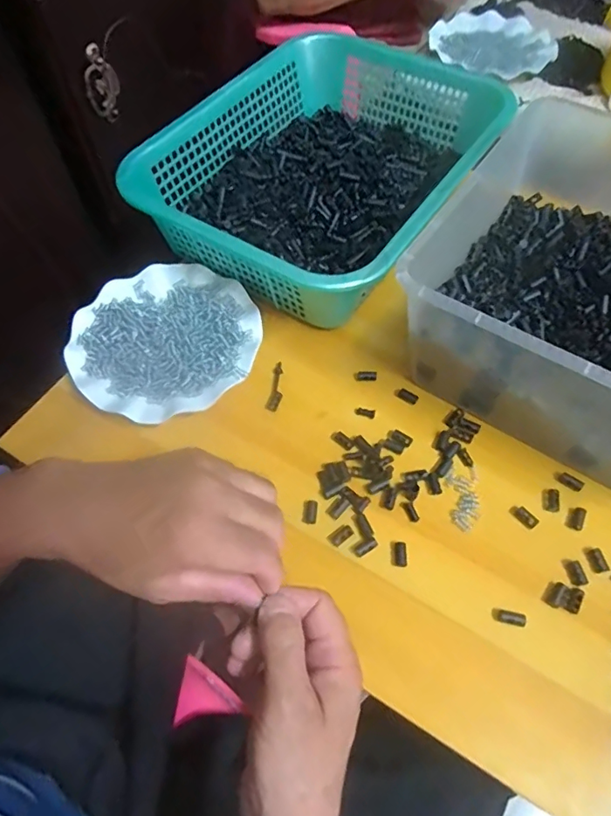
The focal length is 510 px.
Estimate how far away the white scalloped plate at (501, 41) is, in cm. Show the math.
Opposite edges: (432, 27), (556, 58)
Physical size ~ 20.0 cm
Size in the image = sqrt((556 - 432)**2 + (58 - 27)**2) = 128 px
Depth = focal length * physical size / size in the image = 510 * 20.0 / 128 = 79.7 cm
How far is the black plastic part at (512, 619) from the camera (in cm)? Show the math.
Opposite edges: (495, 614), (526, 621)
Physical size ~ 2.4 cm
Size in the image = sqrt((526 - 495)**2 + (621 - 614)**2) = 32 px
Depth = focal length * physical size / size in the image = 510 * 2.4 / 32 = 38.2 cm
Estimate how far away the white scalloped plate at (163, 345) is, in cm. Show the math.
Opposite edges: (66, 344), (261, 344)
Physical size ~ 19.4 cm
Size in the image = 261 - 66 = 195 px
Depth = focal length * physical size / size in the image = 510 * 19.4 / 195 = 50.7 cm
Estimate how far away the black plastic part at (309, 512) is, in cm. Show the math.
Opposite edges: (311, 500), (308, 525)
Physical size ~ 2.1 cm
Size in the image = sqrt((311 - 308)**2 + (525 - 500)**2) = 25 px
Depth = focal length * physical size / size in the image = 510 * 2.1 / 25 = 42.8 cm
